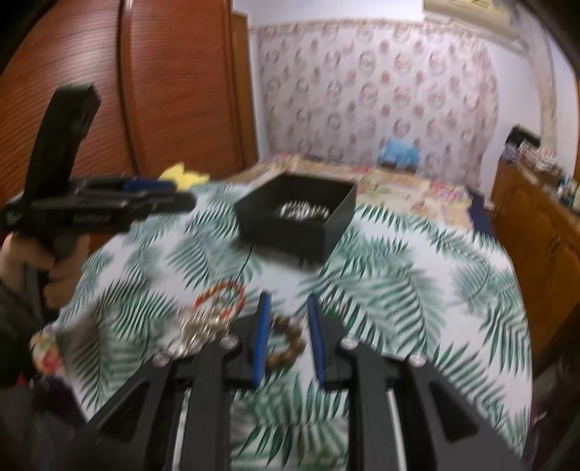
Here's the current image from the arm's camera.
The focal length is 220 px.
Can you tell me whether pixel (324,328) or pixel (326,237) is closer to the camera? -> pixel (324,328)
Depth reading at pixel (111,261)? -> around 0.294 m
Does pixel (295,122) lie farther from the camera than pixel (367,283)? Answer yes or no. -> yes
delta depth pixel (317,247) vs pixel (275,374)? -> around 0.084 m
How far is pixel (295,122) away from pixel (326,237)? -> around 2.170 m
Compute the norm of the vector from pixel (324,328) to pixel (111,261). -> around 0.379 m
